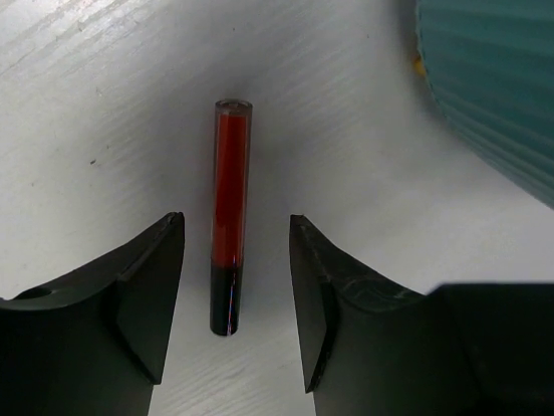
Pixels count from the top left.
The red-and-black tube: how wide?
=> 12 mm
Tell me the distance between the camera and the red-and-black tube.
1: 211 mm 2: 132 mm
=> 2
